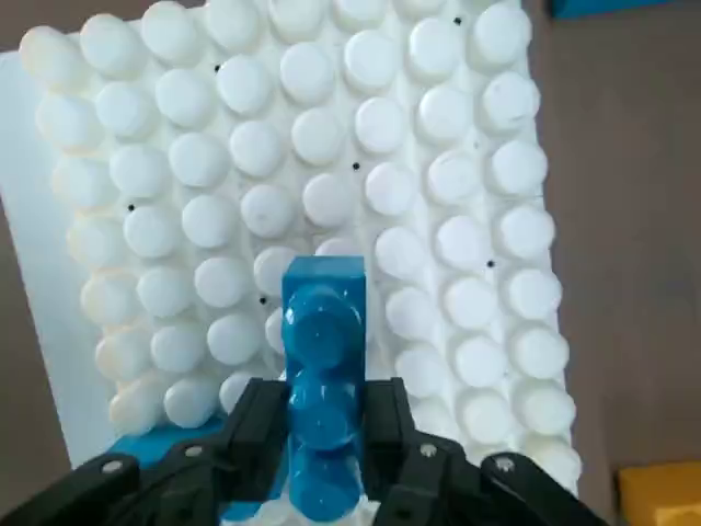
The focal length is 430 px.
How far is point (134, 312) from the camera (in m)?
0.224
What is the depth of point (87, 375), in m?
0.252
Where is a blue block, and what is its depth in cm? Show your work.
Location: (318, 444)
Edge pixels: (290, 389), (360, 389)
Span in pixels = 360 - 290 = 70 px
Physical span ≈ 2.2 cm
Distance = focal length · physical span / span in pixels = 430 · 2.2 / 70 = 13.5 cm
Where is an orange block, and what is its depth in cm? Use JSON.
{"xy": [661, 495], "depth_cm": 23.5}
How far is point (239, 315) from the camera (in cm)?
22.3
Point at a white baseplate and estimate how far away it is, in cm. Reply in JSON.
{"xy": [230, 137], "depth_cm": 21.5}
